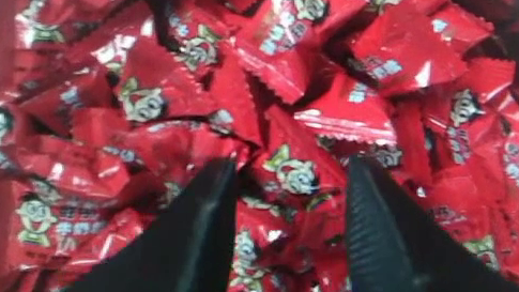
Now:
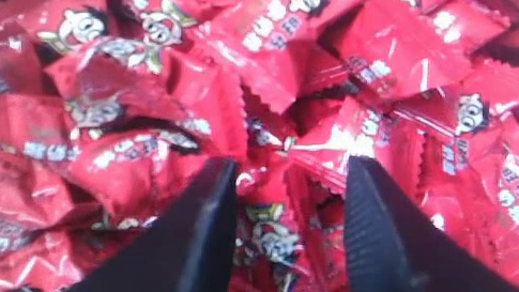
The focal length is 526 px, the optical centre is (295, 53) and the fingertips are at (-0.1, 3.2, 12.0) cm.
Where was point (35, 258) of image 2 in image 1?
[111, 235]
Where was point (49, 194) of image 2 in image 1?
[112, 173]
